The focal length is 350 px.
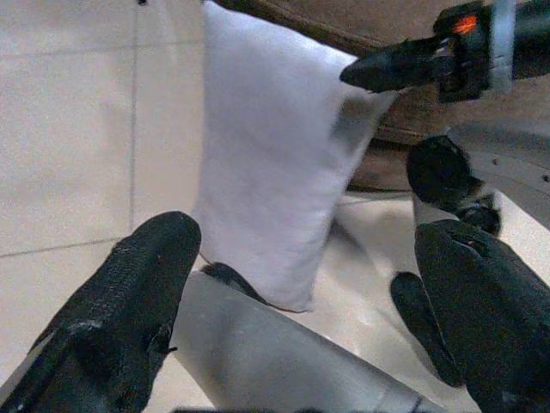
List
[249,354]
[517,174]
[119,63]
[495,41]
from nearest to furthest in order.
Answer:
1. [249,354]
2. [495,41]
3. [517,174]
4. [119,63]

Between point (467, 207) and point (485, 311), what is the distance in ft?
1.244

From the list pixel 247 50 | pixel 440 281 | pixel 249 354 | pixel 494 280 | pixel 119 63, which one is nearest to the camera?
pixel 494 280

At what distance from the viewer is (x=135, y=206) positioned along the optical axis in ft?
2.178

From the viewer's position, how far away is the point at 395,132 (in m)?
0.502

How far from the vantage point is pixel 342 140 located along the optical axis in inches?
15.63

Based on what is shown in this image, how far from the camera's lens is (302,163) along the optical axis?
42.1cm

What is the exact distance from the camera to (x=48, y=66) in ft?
2.679

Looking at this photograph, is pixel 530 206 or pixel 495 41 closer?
pixel 495 41

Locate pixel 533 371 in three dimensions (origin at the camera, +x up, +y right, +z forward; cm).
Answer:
(-3.0, 4.6, 6.4)

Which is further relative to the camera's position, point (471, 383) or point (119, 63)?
point (119, 63)

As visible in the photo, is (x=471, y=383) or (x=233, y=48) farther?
(x=233, y=48)

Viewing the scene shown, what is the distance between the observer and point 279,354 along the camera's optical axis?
6.98 inches

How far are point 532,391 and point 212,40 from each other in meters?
0.432

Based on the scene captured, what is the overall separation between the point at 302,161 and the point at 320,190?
4.8 cm

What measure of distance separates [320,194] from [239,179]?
0.361 ft

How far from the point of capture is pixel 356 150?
16.02 inches

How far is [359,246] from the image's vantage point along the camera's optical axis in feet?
2.216

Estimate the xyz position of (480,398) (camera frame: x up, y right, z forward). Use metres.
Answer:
(-0.040, 0.043, 0.074)

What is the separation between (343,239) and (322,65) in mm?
386

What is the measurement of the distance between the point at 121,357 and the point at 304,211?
1.340 feet

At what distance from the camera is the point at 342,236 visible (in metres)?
0.682

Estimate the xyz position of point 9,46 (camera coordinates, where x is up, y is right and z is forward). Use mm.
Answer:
(400, -664, 837)
